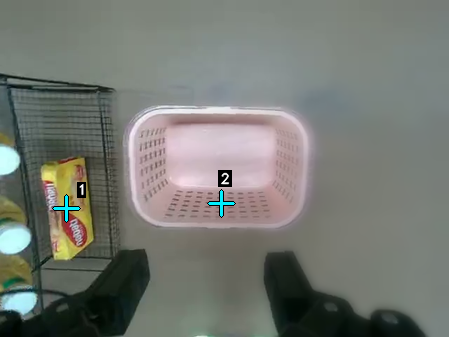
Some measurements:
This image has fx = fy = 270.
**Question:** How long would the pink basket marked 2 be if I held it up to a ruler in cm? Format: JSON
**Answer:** {"estimate_cm": 29.0}

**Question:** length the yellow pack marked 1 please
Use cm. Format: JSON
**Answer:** {"estimate_cm": 20.4}

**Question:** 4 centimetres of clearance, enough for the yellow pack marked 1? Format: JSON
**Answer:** {"estimate": false}

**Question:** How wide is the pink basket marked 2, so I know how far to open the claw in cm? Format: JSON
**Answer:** {"estimate_cm": 19.8}

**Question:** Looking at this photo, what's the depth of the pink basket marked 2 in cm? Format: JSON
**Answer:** {"estimate_cm": 54.8}

